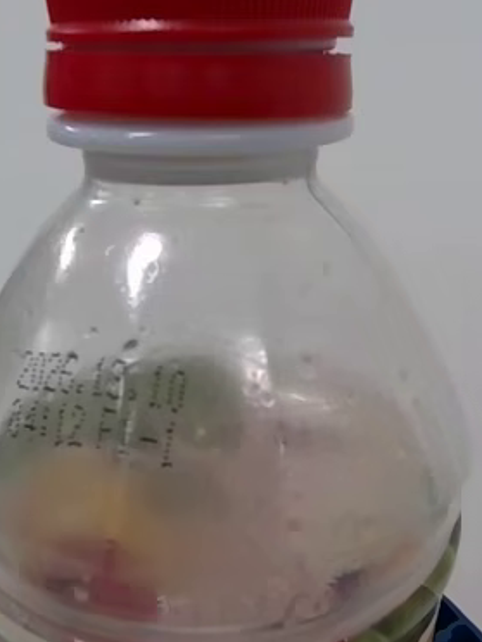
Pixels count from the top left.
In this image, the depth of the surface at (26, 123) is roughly 18.2 in.
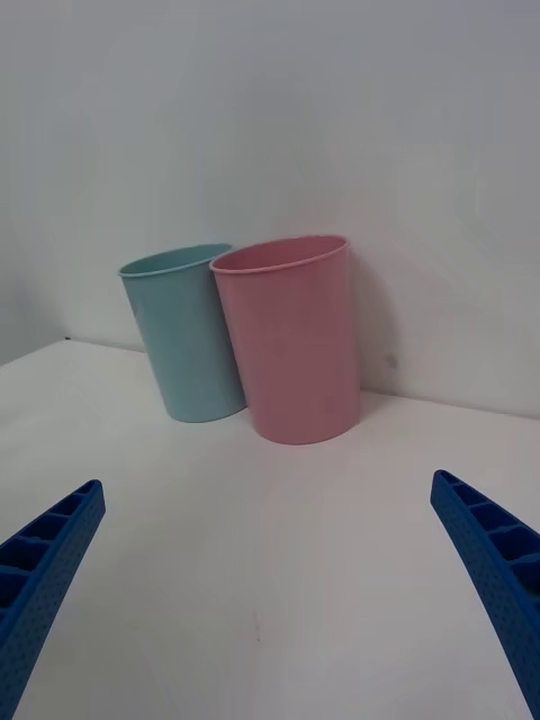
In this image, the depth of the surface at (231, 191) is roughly 24.9 in.
